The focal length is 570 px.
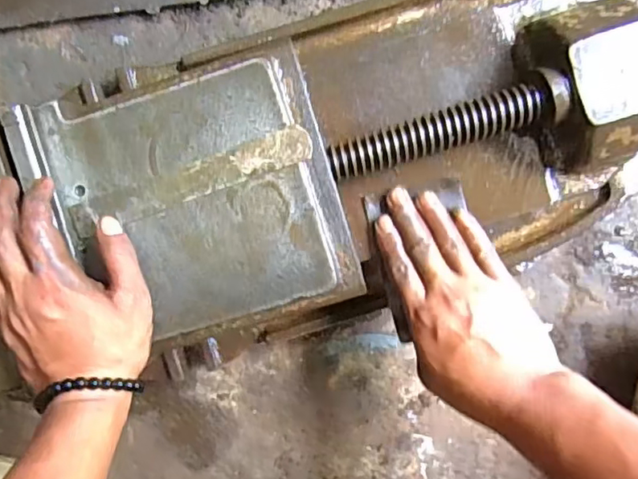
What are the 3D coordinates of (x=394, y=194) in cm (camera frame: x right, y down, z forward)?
(5.3, -3.3, 41.4)

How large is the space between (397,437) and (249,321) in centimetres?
21.8

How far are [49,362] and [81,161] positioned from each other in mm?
133

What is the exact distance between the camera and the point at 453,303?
0.387 m

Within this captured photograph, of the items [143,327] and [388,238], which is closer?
[143,327]

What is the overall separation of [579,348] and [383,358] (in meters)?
0.168

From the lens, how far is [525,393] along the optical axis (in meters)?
0.359

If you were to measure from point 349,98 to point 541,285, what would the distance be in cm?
24.1

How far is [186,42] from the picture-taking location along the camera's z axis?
0.497 metres

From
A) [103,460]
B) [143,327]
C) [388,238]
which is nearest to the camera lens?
[103,460]

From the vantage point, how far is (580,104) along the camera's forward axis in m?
0.369

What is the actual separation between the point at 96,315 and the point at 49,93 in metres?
0.270

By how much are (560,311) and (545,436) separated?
20.1 centimetres

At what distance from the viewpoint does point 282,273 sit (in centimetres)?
37.7

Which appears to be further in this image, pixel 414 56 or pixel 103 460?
pixel 414 56

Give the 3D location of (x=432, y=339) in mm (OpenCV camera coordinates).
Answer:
(75, 66, 389)

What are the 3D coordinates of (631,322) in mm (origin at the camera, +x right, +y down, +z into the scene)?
(267, 71, 513)

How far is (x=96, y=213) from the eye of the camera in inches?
14.73

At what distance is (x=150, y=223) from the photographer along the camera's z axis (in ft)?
1.234

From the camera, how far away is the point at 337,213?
377 mm

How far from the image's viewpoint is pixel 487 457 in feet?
1.713

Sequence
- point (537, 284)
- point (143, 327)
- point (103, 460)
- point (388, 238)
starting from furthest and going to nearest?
point (537, 284) > point (388, 238) > point (143, 327) > point (103, 460)

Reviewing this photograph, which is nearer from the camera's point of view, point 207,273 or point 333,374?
point 207,273
